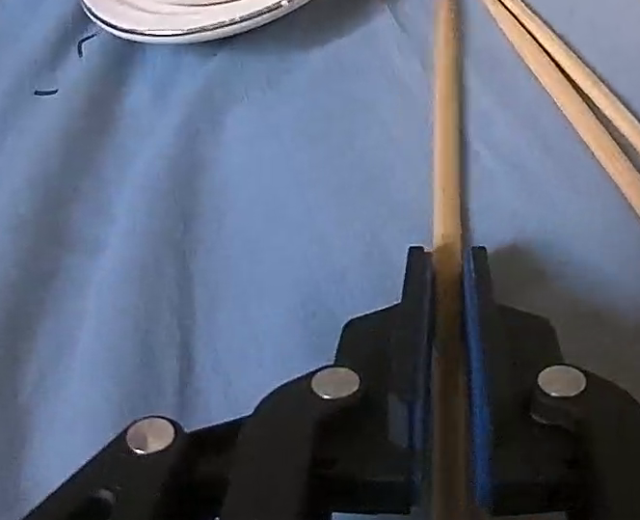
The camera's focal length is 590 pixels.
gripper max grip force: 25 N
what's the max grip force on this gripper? The gripper's max grip force is 25 N.
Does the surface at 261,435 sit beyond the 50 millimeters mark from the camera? yes
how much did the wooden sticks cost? Can't tell from the photo.
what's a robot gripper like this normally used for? It's used to grasp and move objects.
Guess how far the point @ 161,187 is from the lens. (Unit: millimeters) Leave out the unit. 151
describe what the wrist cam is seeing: A black gripper has a thin wooden stick between its jaws over a blue cloth, with two more sticks at the upper right and part of a round white object at the top.
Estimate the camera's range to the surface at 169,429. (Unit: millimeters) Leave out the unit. 78
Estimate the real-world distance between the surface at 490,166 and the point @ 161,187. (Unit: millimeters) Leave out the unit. 85
